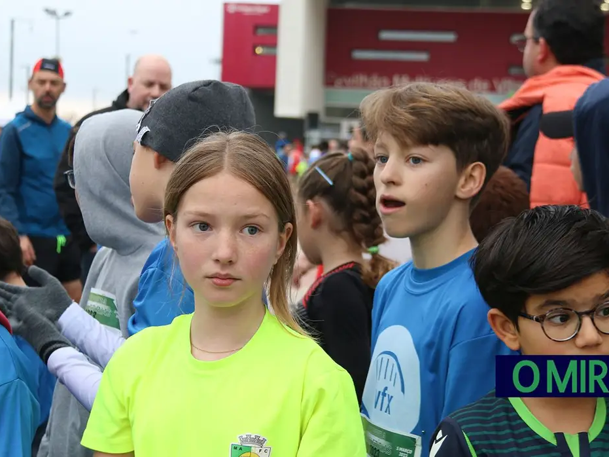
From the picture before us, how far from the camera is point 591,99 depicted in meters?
3.28

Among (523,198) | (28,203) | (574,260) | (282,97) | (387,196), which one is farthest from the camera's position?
(282,97)

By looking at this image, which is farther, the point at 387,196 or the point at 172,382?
the point at 387,196

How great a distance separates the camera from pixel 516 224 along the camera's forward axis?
5.95ft

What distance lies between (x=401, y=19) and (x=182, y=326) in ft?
128

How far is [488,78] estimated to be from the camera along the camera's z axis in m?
39.1

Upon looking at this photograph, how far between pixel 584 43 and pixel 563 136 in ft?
1.78

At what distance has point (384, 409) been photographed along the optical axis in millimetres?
2201

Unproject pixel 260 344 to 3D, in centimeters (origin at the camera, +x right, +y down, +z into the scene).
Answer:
(-10, 25, 183)

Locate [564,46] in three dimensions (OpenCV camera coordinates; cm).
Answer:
(118, -82, 383)

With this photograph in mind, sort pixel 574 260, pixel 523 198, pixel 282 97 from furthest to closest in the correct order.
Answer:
pixel 282 97
pixel 523 198
pixel 574 260

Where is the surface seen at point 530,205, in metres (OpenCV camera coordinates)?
(0.96, -0.10, 3.58)

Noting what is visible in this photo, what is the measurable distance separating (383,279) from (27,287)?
3.40ft

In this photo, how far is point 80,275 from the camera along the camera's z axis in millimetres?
6668

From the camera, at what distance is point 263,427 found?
171 centimetres

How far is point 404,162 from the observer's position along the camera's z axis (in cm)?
225

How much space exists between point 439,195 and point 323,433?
0.80 metres

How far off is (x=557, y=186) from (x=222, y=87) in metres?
1.69

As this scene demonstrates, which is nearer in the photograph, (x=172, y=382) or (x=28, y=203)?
(x=172, y=382)

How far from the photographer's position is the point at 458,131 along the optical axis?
226 centimetres

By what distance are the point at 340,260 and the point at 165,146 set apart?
46.7 inches

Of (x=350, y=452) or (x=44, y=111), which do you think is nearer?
(x=350, y=452)

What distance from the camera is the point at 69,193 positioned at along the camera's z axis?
5415 mm
